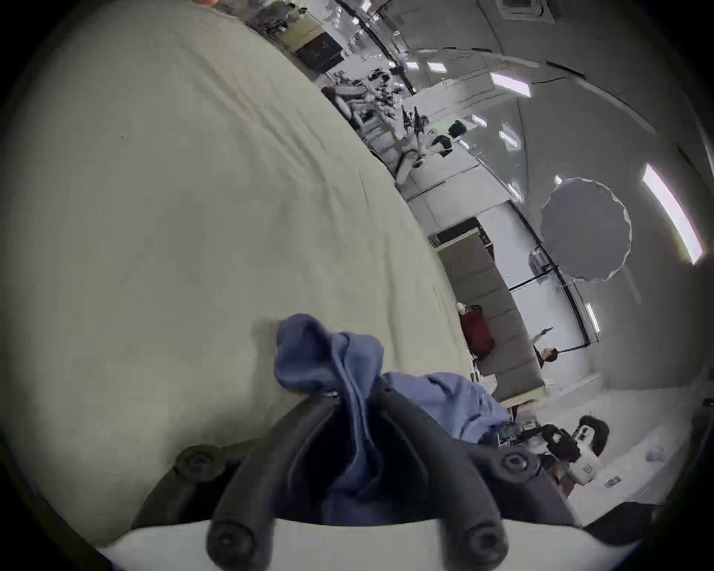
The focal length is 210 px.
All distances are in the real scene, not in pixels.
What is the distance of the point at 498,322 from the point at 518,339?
0.508ft

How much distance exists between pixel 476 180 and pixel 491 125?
6.07 metres

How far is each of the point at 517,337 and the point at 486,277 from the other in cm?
42.8

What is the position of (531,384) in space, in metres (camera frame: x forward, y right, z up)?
(0.775, 0.906, -0.513)

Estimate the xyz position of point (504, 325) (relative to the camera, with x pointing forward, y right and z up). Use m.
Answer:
(1.007, 0.844, -0.223)

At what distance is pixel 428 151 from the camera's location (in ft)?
6.83

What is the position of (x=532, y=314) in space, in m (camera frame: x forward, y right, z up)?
(5.219, 5.625, -0.902)

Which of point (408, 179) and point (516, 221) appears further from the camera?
point (516, 221)

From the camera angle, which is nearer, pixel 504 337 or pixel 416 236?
pixel 416 236

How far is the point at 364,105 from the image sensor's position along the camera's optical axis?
3487mm

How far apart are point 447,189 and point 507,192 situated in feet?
3.31

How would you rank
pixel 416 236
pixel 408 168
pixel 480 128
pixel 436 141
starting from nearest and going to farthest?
1. pixel 416 236
2. pixel 436 141
3. pixel 408 168
4. pixel 480 128

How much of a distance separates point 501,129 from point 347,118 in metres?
6.68

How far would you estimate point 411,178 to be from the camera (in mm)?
3659

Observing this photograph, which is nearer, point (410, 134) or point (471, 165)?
point (410, 134)

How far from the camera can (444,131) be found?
2.00 metres

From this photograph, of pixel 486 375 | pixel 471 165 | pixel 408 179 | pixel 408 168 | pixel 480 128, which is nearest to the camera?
pixel 486 375

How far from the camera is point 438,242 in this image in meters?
4.25

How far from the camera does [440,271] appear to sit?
109.4 cm

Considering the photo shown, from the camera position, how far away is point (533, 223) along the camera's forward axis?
5608 millimetres

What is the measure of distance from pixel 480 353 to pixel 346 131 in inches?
46.18

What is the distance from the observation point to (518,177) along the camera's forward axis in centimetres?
626.0

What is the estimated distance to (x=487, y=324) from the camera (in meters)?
1.07
